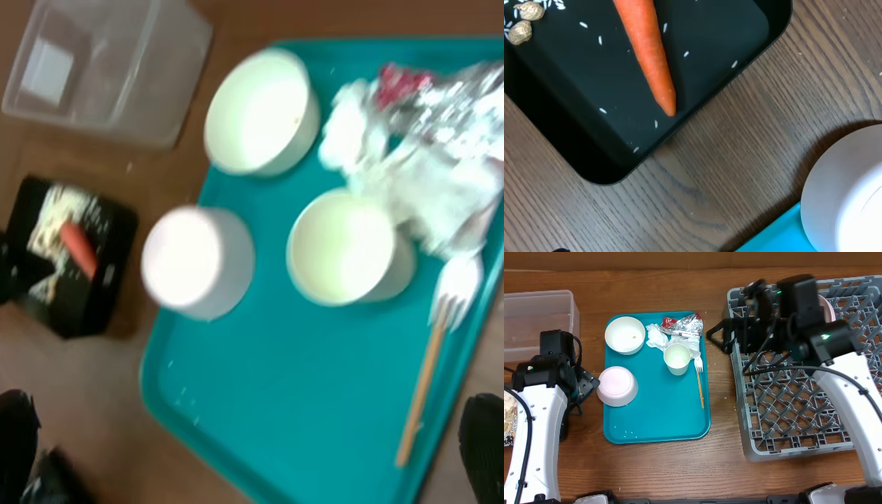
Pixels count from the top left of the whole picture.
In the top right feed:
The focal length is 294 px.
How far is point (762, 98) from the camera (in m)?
0.229
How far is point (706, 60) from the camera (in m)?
0.225
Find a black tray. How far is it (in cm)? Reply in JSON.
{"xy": [723, 54], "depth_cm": 22.3}
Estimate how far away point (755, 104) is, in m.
0.230
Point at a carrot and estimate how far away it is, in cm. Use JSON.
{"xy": [646, 54], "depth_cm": 20.9}
